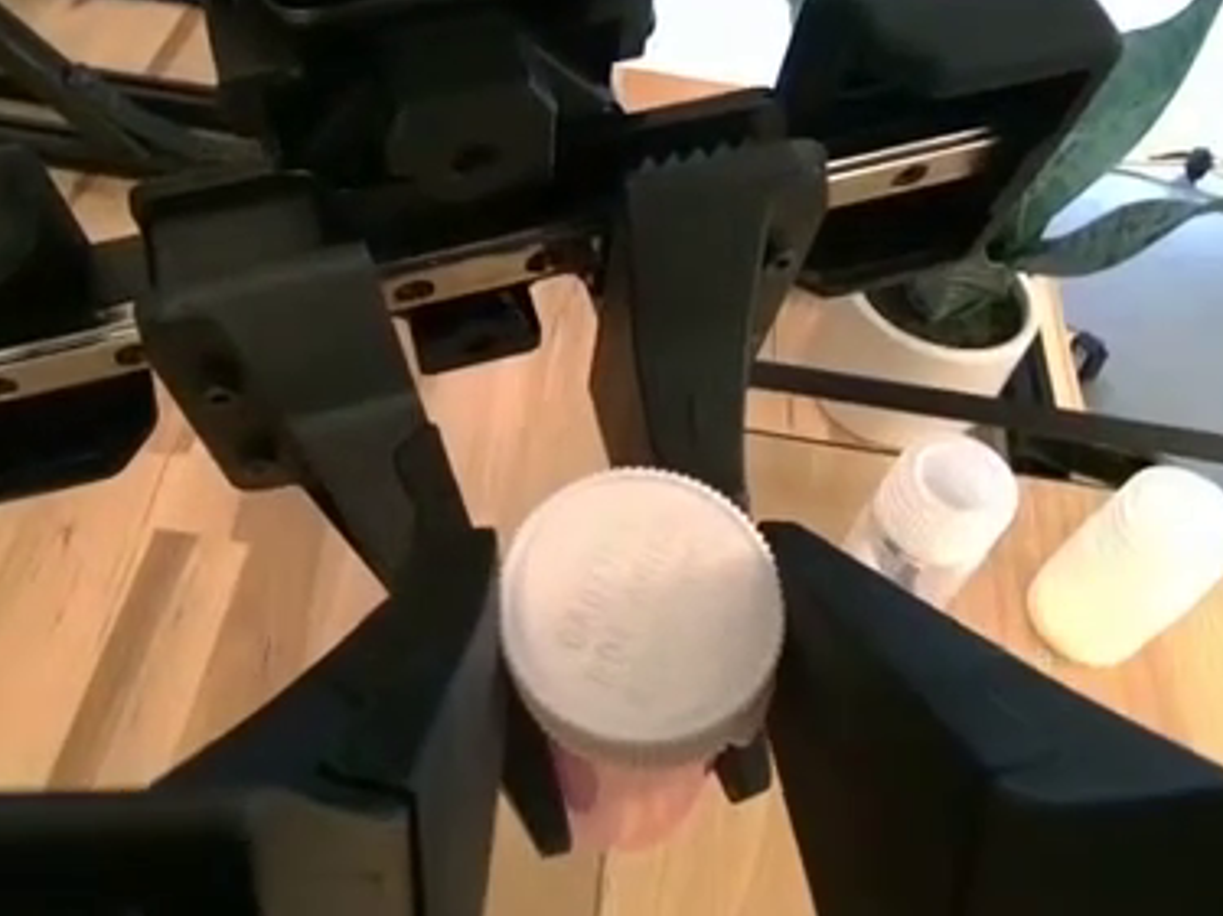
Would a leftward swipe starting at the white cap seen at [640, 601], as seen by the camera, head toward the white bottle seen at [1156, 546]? no
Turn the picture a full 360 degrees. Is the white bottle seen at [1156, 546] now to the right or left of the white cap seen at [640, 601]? right
